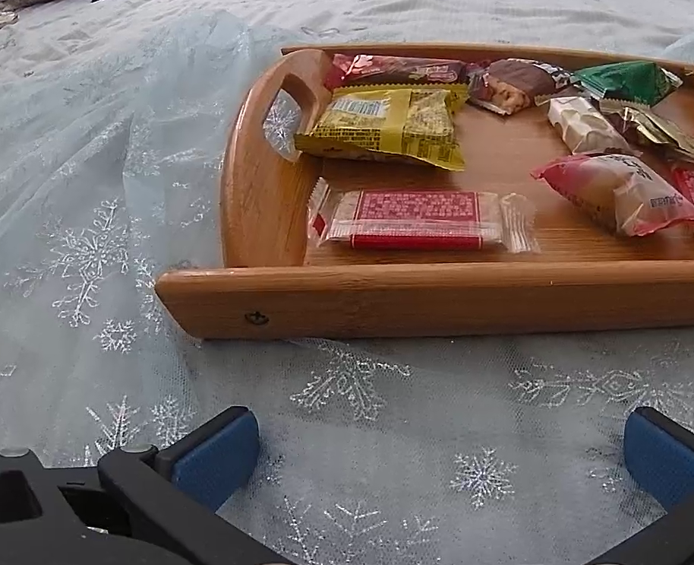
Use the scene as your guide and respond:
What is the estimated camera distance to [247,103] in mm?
247

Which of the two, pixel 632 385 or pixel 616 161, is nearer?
pixel 632 385

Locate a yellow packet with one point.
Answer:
(385, 125)

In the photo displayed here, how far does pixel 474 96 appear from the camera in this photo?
31.2 centimetres

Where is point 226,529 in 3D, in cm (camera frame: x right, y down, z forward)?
(-1.8, 3.4, 7.3)

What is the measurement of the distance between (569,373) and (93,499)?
13.6cm

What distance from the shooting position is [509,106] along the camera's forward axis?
0.302 m

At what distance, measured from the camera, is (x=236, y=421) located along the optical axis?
0.135 meters

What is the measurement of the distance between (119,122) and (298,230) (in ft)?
0.520

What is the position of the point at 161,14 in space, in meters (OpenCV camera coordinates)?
(-0.250, -0.335, 0.644)

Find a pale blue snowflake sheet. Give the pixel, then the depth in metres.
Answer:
(32, 223), 0.242 metres

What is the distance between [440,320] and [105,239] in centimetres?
15.1

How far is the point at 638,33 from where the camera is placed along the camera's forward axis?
1.587 feet

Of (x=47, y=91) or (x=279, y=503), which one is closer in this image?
(x=279, y=503)

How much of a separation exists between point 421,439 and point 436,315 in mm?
40

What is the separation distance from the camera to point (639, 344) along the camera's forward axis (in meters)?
0.169

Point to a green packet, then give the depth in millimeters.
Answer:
(628, 80), 300 millimeters

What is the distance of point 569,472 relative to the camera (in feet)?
0.447

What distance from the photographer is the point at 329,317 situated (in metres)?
0.176

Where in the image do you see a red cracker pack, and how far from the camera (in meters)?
(415, 217), 0.213 meters

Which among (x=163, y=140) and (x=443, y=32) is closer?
(x=163, y=140)

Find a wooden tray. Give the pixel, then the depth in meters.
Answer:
[525,296], 0.167 meters

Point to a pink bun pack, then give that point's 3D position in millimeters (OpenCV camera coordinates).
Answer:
(616, 189), at (102, -36, 198)
